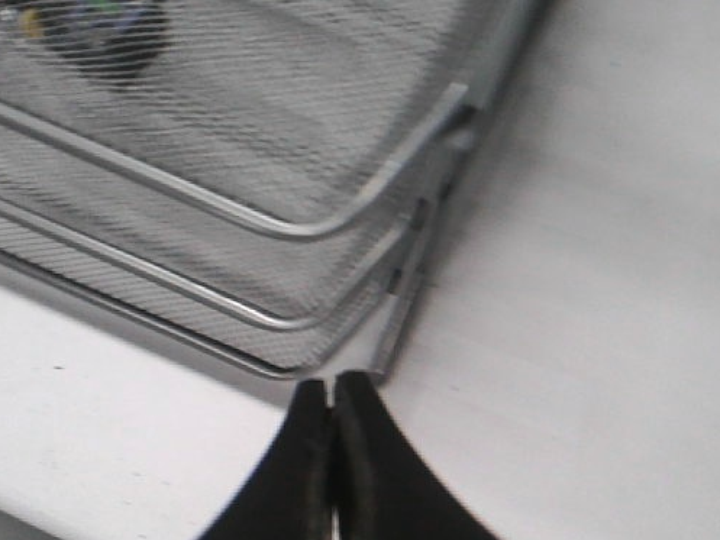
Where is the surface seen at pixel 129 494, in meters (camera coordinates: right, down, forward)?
(-0.101, 0.098, 0.315)

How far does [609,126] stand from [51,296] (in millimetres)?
308

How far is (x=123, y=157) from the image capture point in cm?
20.1

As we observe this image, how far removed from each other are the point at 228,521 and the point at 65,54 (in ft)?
0.815

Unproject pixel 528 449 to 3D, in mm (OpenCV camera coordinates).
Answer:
(76, 81, 334)

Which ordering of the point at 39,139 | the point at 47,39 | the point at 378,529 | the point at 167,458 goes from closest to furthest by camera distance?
the point at 378,529, the point at 39,139, the point at 47,39, the point at 167,458

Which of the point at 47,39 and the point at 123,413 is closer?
the point at 47,39

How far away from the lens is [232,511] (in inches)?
2.99

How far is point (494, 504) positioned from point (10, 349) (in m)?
0.233

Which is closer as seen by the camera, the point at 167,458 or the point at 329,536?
the point at 329,536

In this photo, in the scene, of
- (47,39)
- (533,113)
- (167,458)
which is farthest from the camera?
(533,113)

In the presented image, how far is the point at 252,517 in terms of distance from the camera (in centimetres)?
7.5

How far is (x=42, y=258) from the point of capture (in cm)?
30.8

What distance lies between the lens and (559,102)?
40.5cm

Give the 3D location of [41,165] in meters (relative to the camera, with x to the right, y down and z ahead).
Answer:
(-0.166, -0.054, 0.364)

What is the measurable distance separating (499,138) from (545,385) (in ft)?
0.449

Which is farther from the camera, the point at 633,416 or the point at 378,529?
the point at 633,416

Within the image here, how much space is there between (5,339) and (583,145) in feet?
1.028

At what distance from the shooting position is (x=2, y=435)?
31.9 cm

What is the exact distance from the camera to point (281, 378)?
0.291 m

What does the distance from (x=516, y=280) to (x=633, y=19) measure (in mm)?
188

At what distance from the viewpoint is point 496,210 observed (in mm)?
378

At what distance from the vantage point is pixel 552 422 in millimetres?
339
